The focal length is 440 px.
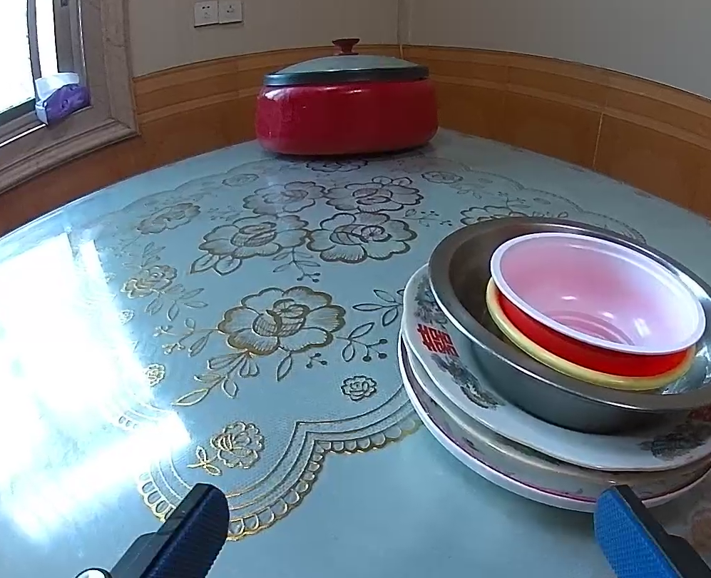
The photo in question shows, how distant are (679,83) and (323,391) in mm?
1349

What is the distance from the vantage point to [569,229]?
0.259m

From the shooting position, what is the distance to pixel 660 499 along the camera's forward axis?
13.9cm

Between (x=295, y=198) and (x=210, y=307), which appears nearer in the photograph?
(x=210, y=307)

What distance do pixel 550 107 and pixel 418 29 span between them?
27.01 inches

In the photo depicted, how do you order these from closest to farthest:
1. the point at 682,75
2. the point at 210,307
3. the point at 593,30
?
the point at 210,307 → the point at 682,75 → the point at 593,30

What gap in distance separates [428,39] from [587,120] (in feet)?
2.514

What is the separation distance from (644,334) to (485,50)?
1.571m

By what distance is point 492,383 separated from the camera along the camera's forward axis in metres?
0.184

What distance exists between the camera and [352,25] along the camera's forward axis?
1.521m

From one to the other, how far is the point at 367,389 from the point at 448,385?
0.085m

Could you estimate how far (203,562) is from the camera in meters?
0.082

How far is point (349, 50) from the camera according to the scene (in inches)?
27.75

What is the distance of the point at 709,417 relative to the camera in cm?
15.3

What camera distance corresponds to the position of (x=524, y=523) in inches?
6.71

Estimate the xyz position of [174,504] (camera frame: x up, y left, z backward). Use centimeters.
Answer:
(-10.4, 9.6, -18.9)

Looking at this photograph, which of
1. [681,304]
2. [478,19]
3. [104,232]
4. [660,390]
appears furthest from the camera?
[478,19]

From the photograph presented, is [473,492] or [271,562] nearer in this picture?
[271,562]

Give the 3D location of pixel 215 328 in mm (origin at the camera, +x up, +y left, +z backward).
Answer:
(-27, 105, -314)

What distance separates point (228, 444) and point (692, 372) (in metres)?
0.249

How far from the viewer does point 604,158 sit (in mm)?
1229

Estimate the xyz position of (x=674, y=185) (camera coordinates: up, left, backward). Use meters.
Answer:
(0.362, -0.948, -1.053)
